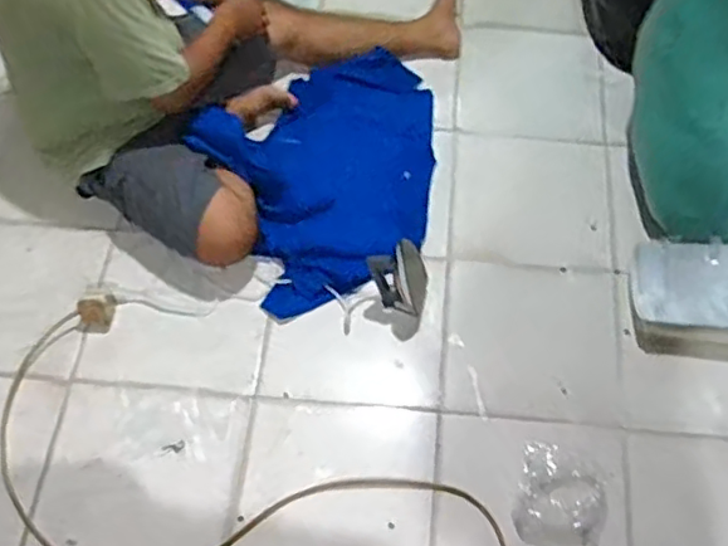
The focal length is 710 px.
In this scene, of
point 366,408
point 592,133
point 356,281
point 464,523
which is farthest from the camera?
point 592,133

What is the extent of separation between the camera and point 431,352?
62.11 inches

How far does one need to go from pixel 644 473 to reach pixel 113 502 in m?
1.100

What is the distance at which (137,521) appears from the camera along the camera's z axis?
138.8cm

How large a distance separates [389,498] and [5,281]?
103.8 cm

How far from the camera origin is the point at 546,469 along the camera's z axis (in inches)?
54.56

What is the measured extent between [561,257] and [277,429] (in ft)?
2.644

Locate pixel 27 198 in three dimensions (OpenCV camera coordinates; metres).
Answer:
(-0.846, -0.175, 1.891)

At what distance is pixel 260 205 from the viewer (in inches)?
68.10

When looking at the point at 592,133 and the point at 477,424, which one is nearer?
the point at 477,424

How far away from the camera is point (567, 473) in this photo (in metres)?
1.388

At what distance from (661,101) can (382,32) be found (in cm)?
77.7

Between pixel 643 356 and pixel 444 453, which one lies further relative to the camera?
pixel 643 356

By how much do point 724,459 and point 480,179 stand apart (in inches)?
34.80

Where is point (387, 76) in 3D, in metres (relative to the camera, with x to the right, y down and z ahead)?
(0.072, -0.522, 2.036)

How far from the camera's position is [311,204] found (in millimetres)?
1735

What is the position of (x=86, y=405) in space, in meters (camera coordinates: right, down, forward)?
(-0.597, 0.292, 1.535)

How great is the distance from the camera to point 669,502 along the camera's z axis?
1374 mm

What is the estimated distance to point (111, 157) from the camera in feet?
5.511

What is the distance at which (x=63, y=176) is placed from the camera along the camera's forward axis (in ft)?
5.838

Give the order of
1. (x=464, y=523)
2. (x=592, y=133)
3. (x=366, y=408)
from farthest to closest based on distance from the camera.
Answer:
(x=592, y=133) → (x=366, y=408) → (x=464, y=523)

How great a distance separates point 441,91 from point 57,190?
104.8 cm

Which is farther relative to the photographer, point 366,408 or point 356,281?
point 356,281
